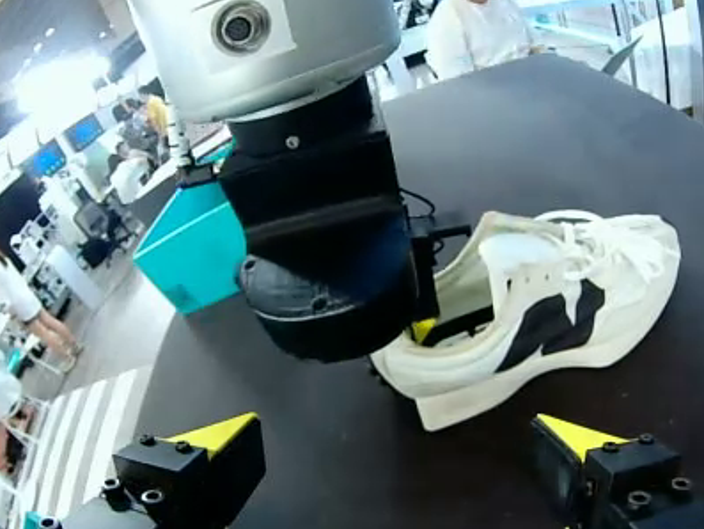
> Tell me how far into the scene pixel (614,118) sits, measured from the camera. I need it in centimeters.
about 48.6 cm
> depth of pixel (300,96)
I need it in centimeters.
about 10.8 cm
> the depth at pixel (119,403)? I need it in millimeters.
about 1954 mm
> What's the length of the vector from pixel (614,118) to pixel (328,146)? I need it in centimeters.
about 60.6 cm
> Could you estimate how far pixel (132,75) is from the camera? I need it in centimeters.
about 528.3 cm
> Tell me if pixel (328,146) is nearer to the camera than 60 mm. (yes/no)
no
